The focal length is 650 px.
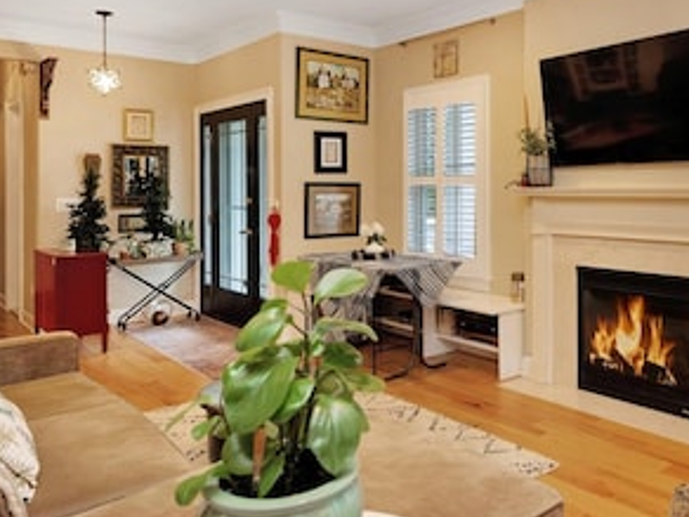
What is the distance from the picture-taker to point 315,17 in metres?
5.27

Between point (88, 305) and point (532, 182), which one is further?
point (88, 305)

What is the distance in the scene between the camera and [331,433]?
3.23ft

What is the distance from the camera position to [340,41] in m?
5.48

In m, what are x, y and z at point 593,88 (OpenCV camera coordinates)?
(1.46, -0.99, 3.54)

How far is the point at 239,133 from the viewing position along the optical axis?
19.9 feet

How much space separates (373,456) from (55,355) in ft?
5.93

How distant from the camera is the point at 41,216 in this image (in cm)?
629

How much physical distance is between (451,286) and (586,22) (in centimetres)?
221

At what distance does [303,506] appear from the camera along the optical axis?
962 millimetres

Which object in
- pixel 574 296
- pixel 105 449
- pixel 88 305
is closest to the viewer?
pixel 105 449

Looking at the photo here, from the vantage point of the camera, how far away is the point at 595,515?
258cm

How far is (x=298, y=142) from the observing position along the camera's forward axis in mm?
5348

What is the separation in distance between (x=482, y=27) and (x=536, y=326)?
221 cm

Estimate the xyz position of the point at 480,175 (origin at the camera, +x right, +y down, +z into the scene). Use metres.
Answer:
(1.01, -0.61, 4.68)

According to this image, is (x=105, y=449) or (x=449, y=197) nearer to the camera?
(x=105, y=449)

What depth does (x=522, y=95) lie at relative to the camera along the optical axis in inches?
169

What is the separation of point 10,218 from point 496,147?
506cm

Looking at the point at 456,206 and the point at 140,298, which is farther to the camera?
the point at 140,298

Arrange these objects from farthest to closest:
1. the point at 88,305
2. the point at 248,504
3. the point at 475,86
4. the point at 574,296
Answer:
the point at 88,305 → the point at 475,86 → the point at 574,296 → the point at 248,504

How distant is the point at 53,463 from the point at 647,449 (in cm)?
248

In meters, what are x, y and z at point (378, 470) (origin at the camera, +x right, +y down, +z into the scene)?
(0.12, 0.60, 2.00)

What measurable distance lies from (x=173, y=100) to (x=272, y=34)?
1773 millimetres
